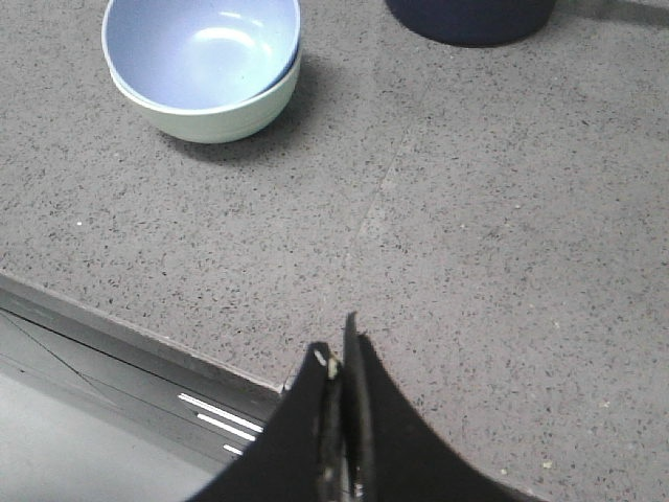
**Question:** Need depth of the surface at (522,275) from the camera. Roughly is fine.
**Answer:** 0.32 meters

**Question:** What's the camera's distance to the surface at (404,99)? Roughly is fine.
**Answer:** 0.41 meters

**Question:** distance camera the surface at (39,251)
Roughly is fine.
**Answer:** 0.33 meters

**Question:** From where this photo was taken, how far away is the surface at (564,454)? Roughly is fine.
**Answer:** 0.26 meters

**Question:** am i right that the surface at (387,478) is further from camera than the surface at (275,356)
Yes or no?
**Answer:** No

**Question:** Work out how far the surface at (387,478) is from the surface at (522,275). Roughly is fine.
**Answer:** 0.28 meters

**Question:** What's the range from the camera to the surface at (566,405)? Roughly is fine.
**Answer:** 0.28 meters

**Question:** Using depth, how far is the surface at (404,99) from the surface at (275,356)? Roughly is fine.
**Answer:** 0.23 meters

